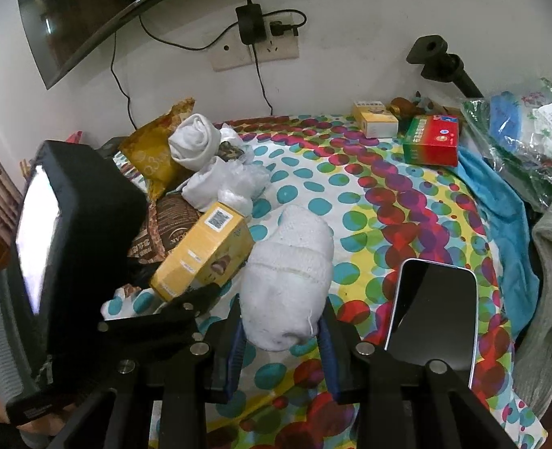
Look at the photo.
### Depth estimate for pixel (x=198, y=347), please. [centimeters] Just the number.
7.7

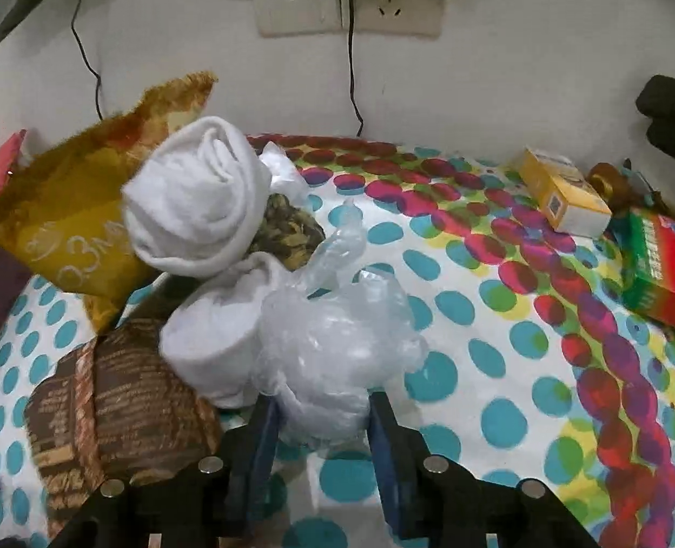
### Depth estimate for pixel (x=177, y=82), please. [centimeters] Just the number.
11.6

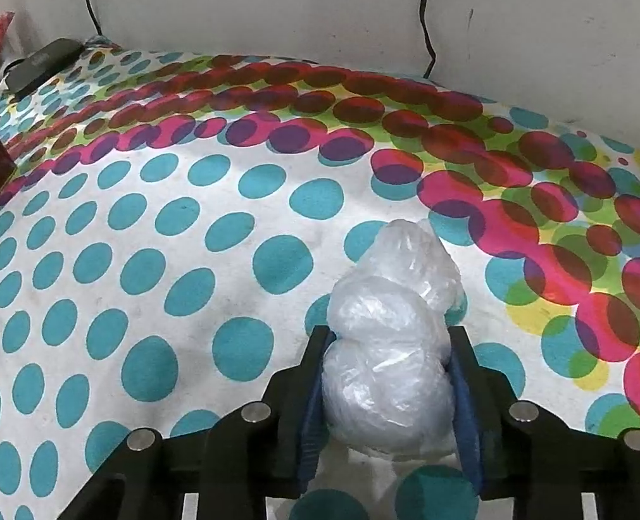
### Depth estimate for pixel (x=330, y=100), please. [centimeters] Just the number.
22.0

